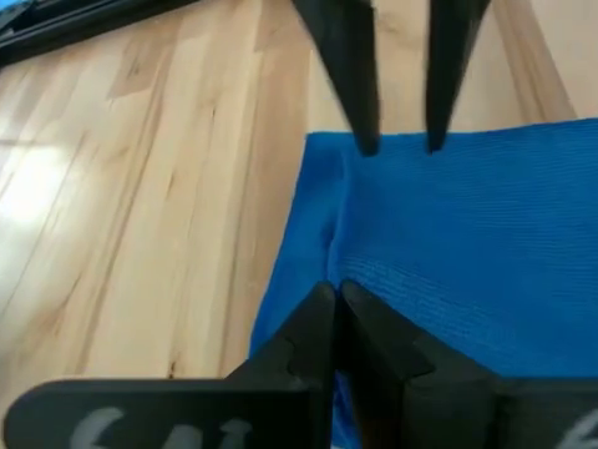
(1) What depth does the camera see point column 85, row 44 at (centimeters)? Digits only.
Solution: 38.5
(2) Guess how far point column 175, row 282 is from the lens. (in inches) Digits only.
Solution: 8.1
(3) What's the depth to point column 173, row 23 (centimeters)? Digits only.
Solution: 34.7
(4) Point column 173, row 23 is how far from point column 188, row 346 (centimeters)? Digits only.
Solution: 28.8
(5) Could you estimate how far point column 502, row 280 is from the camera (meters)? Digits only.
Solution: 0.148
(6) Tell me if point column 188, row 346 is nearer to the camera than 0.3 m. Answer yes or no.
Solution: yes
